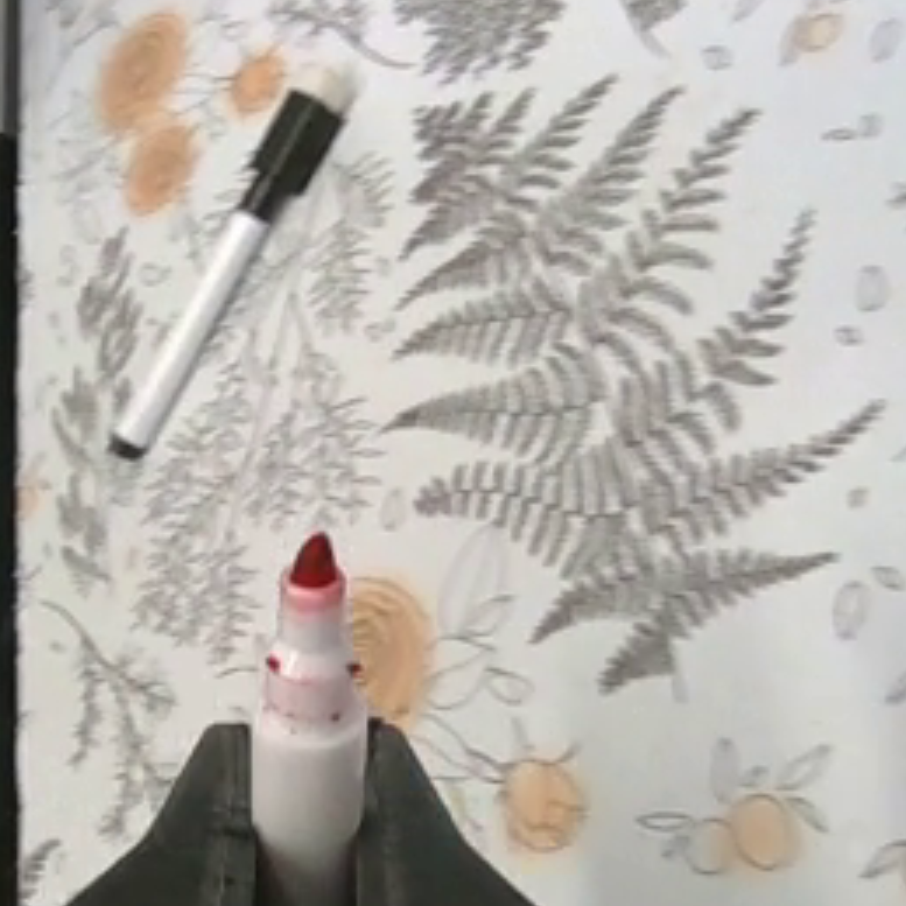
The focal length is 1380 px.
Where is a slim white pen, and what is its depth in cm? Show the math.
Location: (313, 110)
Endpoints: (126, 455), (335, 71)
Size in pixels = √((335 - 126)² + (455 - 71)²) = 437 px
True size ≈ 11.4 cm
Distance = focal length · true size / size in pixels = 1380 · 11.4 / 437 = 36.0 cm
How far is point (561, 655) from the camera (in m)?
0.270
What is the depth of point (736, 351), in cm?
26.2
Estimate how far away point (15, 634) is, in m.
0.389
